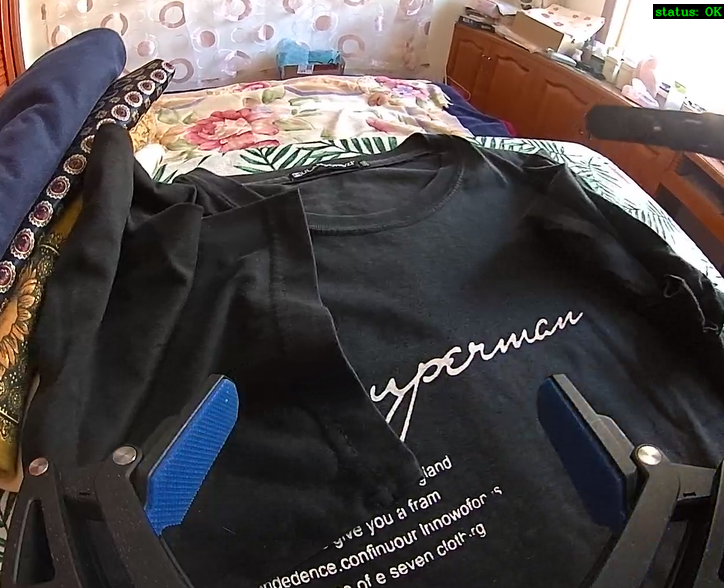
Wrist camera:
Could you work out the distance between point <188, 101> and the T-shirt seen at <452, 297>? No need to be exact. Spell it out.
One hundred nine centimetres
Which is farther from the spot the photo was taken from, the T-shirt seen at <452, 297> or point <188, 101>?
Point <188, 101>
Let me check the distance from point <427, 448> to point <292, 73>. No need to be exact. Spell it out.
One hundred eighty-one centimetres
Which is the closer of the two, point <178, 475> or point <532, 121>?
Point <178, 475>
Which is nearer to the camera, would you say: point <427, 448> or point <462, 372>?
Point <427, 448>
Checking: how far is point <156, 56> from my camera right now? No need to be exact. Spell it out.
One hundred twenty-seven centimetres
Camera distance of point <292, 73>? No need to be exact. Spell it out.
One hundred fifty centimetres
